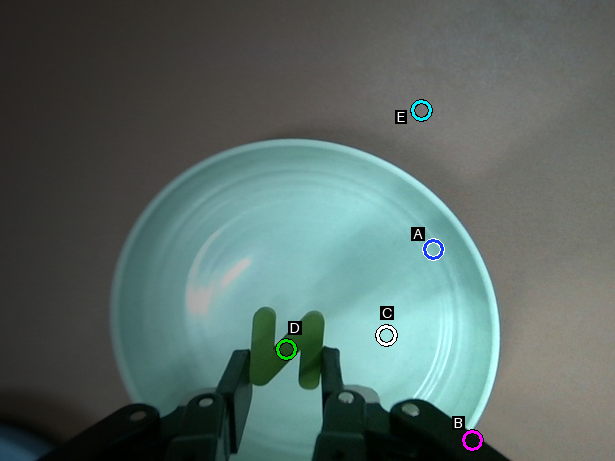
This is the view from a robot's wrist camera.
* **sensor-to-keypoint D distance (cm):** 14.8
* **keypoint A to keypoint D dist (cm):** 8.5
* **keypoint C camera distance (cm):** 19.3
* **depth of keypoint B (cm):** 9.5
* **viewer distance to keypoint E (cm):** 17.9
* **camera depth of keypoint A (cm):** 18.0
